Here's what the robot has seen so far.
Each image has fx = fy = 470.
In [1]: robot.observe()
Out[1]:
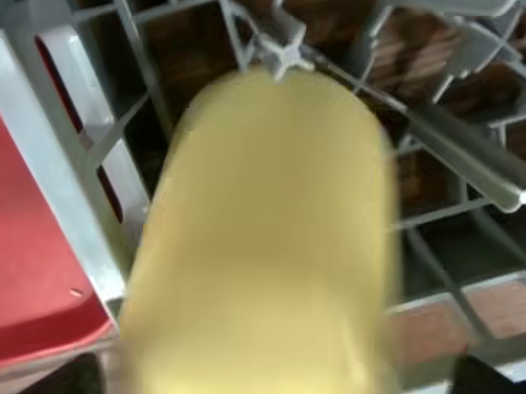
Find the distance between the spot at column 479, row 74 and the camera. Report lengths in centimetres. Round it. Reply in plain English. From the lens, the spot at column 479, row 74 is about 20 cm away.
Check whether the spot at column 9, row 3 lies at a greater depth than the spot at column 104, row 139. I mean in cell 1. nope
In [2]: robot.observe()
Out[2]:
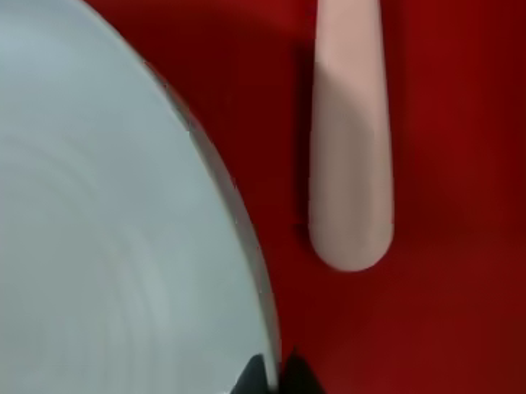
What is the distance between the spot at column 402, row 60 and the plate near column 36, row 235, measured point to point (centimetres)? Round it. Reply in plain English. Between the spot at column 402, row 60 and the plate near column 36, row 235, the distance is 12 cm.
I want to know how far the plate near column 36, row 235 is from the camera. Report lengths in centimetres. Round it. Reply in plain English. The estimated depth of the plate near column 36, row 235 from the camera is 15 cm.
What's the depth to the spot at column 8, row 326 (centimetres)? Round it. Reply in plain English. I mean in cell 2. The distance between the lens and the spot at column 8, row 326 is 15 cm.
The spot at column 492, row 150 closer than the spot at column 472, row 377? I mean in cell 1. nope
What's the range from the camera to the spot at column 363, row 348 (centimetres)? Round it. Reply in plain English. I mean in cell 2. The spot at column 363, row 348 sits 13 cm from the camera.
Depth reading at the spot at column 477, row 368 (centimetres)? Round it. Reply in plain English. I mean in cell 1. The spot at column 477, row 368 has a depth from the camera of 8 cm.
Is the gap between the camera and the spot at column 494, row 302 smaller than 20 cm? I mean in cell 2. yep
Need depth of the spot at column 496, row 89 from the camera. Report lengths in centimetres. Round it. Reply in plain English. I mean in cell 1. Looking through the camera, the spot at column 496, row 89 is about 20 cm away.
